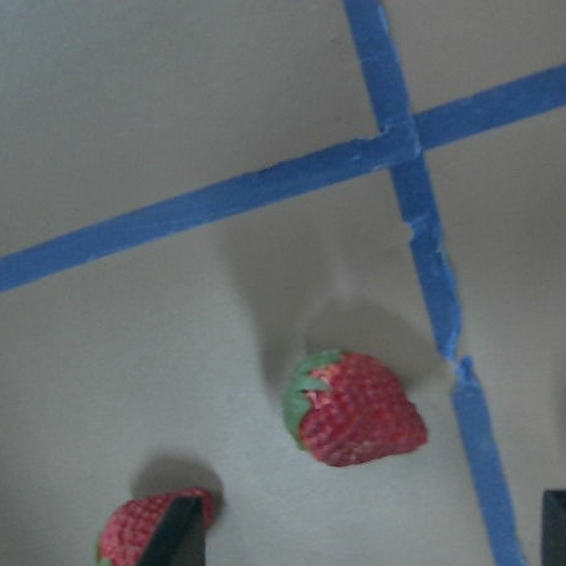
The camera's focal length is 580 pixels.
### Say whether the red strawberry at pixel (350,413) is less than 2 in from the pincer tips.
Yes.

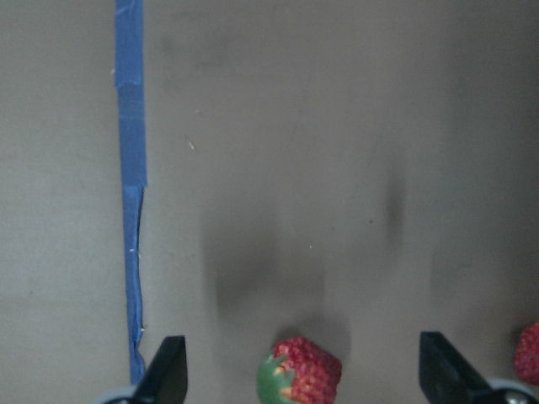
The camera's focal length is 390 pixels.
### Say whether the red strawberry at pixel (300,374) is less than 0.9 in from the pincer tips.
Yes.

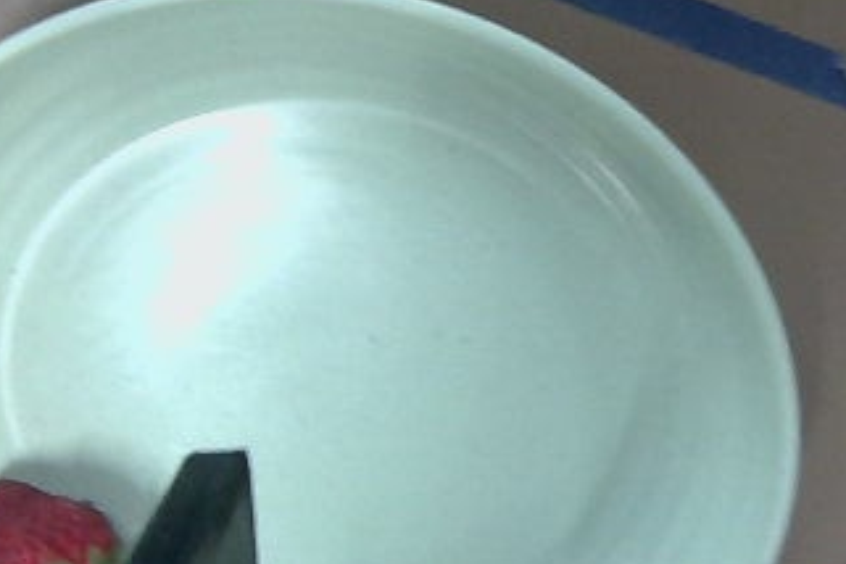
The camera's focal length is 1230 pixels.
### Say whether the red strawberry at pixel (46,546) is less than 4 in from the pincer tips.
No.

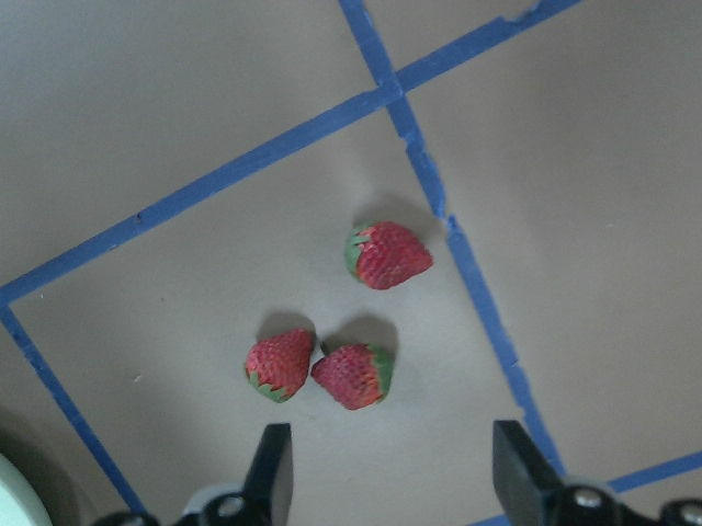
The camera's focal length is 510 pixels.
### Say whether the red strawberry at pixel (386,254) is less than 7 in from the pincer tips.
Yes.

